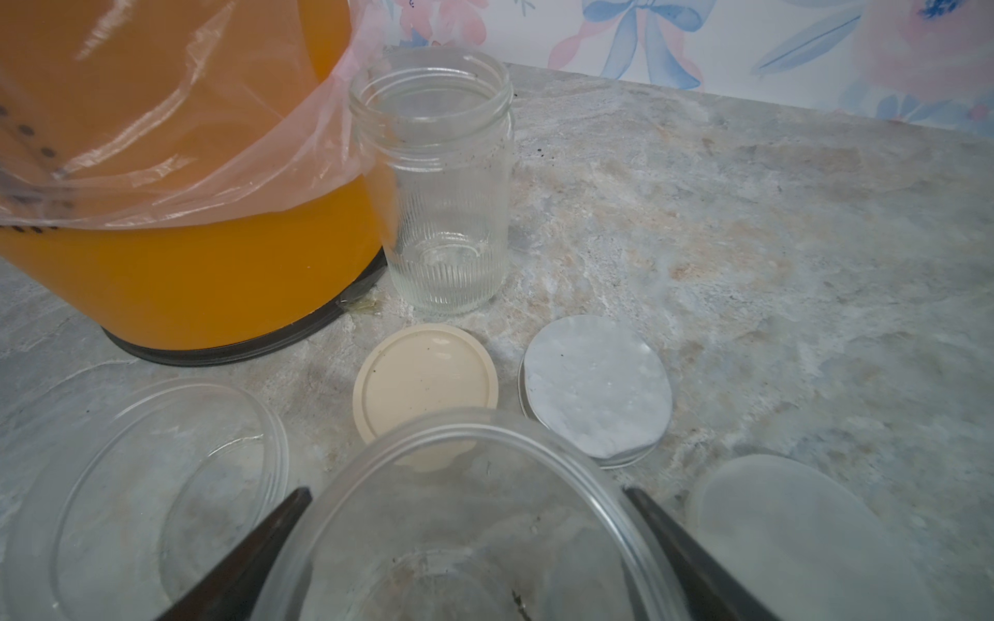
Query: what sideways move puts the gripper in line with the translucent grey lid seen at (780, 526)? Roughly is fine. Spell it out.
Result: right one hundred forty-three millimetres
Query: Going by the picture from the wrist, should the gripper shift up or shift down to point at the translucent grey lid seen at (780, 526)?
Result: down
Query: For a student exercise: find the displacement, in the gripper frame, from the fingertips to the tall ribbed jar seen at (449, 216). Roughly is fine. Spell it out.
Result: left fifteen millimetres, up fifty millimetres, forward one hundred eleven millimetres
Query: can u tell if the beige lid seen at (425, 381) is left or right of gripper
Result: left
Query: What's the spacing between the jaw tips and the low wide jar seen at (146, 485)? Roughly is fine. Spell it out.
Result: one hundred ninety-six millimetres
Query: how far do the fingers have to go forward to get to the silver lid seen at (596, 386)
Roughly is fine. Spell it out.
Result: ninety-seven millimetres
